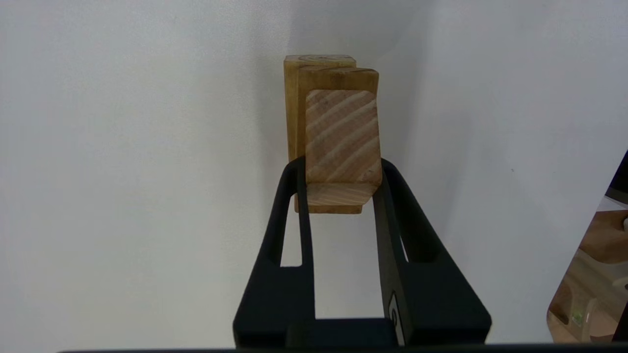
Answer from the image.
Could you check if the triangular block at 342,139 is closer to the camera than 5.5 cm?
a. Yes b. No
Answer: b
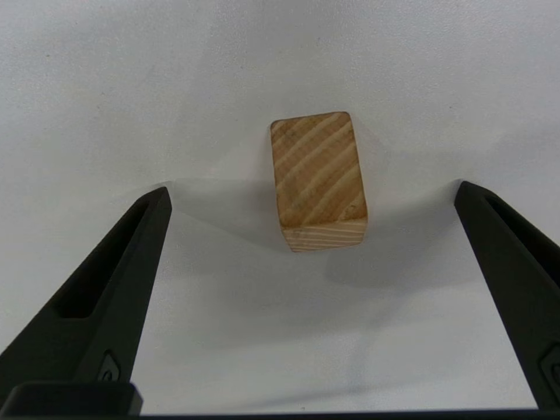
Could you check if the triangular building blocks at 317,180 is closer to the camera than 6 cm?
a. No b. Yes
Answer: a
